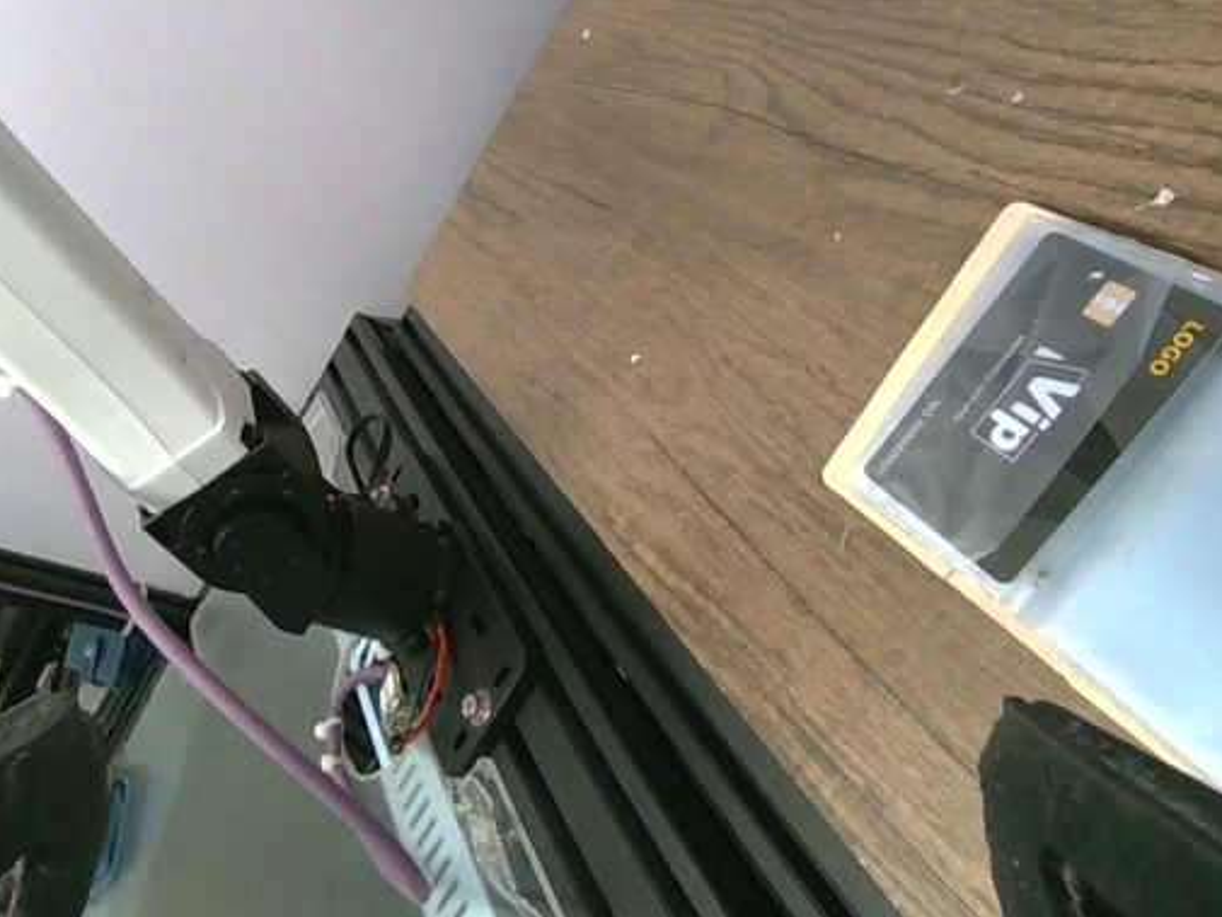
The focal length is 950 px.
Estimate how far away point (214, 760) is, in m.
0.641
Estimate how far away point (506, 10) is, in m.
0.671
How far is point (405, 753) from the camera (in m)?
0.455
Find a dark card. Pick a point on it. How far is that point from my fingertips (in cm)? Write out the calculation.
Where the fingertips would meet: at (545, 757), depth: about 9.5 cm
Dark card: at (1085, 344), depth: about 24.6 cm
Ahead = object depth - fingertip depth = 24.6 - 9.5 = 15.1 cm
Right of the fingertips: about 14.4 cm
Down from the fingertips: about -5.3 cm
Straight-line distance = sqrt(ahead^2 + right^2 + down^2) = sqrt(15.1^2 + 14.4^2 + (-5.3)^2) = 21.5 cm
